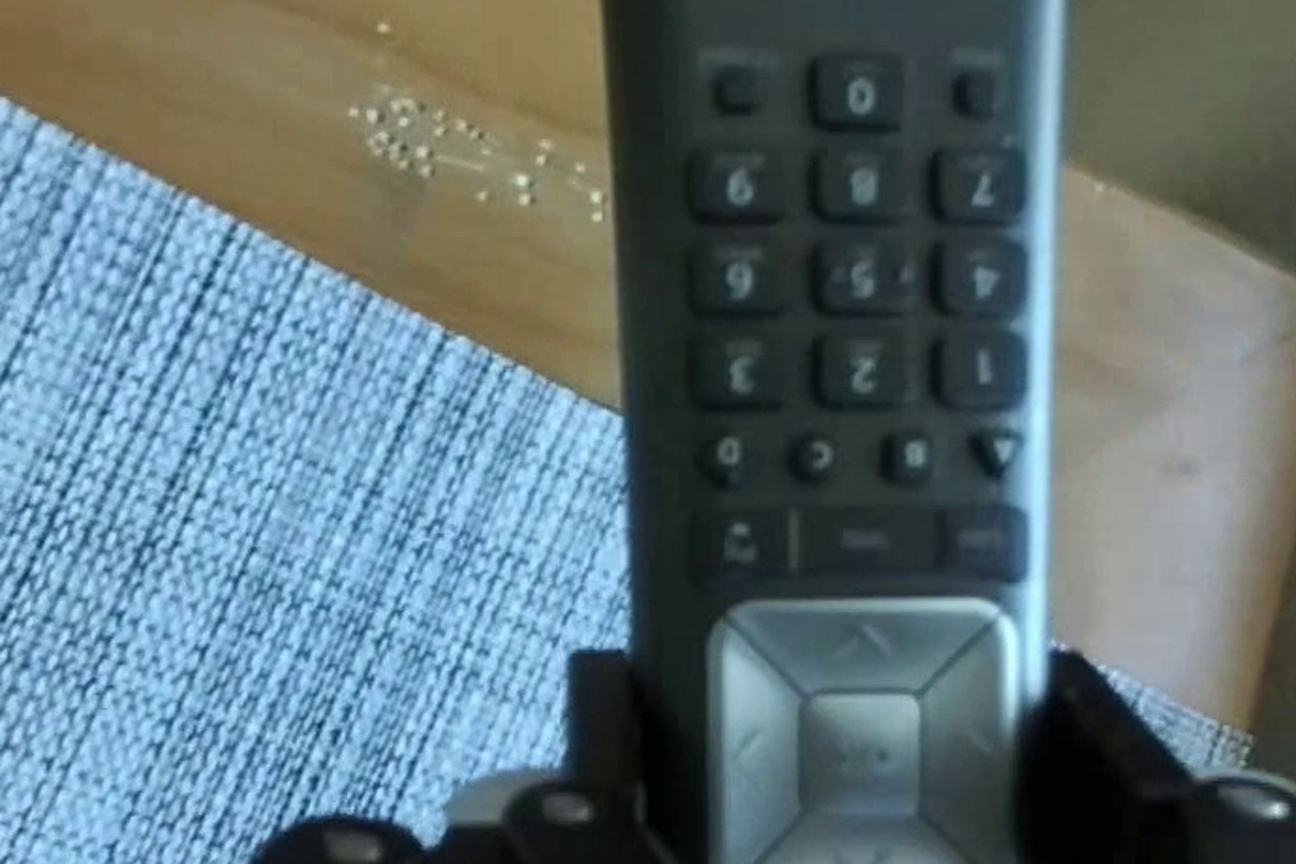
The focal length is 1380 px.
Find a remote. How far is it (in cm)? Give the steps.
Position in the image: (836, 10)
Edge pixels: (626, 403), (1048, 414)
Apparent size = √((1048 − 626)² + (414 − 403)²) = 422 px
True size ≈ 4.6 cm
Distance = focal length × true size / apparent size = 1380 × 4.6 / 422 = 15.0 cm
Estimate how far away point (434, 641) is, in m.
0.245
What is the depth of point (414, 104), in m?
0.243
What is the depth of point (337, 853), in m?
0.116
